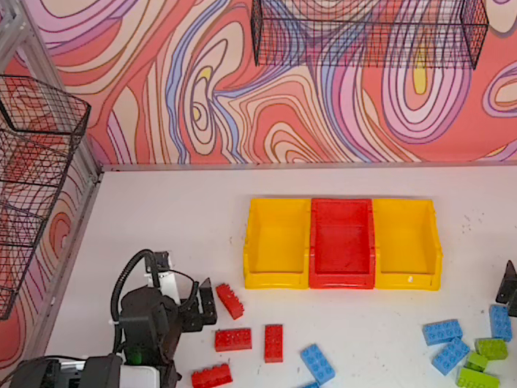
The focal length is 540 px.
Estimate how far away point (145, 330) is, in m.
0.718
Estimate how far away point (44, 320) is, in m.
1.041
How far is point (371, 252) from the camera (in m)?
0.998
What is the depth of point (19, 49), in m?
1.003
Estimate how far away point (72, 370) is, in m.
0.529
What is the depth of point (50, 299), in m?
1.074
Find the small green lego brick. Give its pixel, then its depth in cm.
(488, 348), 93.5 cm
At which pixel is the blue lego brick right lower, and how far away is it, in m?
(447, 356), 0.923 m
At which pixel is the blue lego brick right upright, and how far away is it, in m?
(500, 318), 0.971 m
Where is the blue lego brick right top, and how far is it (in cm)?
(436, 331), 95.1 cm
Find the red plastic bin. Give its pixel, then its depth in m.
(339, 259), 1.034 m
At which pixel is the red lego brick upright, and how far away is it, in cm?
(274, 335), 94.3 cm
